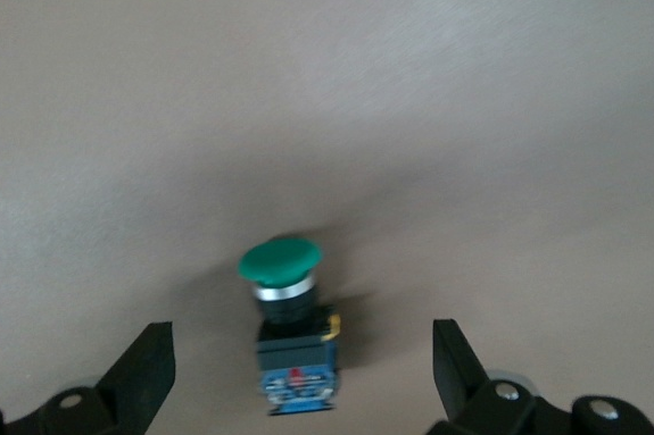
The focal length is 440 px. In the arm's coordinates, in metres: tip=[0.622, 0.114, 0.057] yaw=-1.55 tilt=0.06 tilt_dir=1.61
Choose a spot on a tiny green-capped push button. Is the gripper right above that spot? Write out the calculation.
Tiny green-capped push button: at (278, 262)
Going straight down, the gripper lands at: (315, 279)
Offset right in the picture ~ -0.018 m
Offset up in the picture ~ 0.009 m
Picture right, in the arm's axes = (cos(yaw), sin(yaw)) = (cos(-1.55), sin(-1.55)) = (0.021, -1.000)
Picture up, in the arm's axes = (-sin(yaw), cos(yaw)) = (1.000, 0.021)
Move = offset right * picture right + offset up * picture up = -0.018 * (0.021, -1.000) + 0.009 * (1.000, 0.021) = (0.009, 0.018) m
Goal = tip + move = (0.622, 0.114) + (0.009, 0.018) = (0.631, 0.132) m
Length of the move = sqrt(0.009**2 + 0.018**2) = 0.02012 m
Lined up (within 0.02 m)? 0.02012 >= 0.02, so no
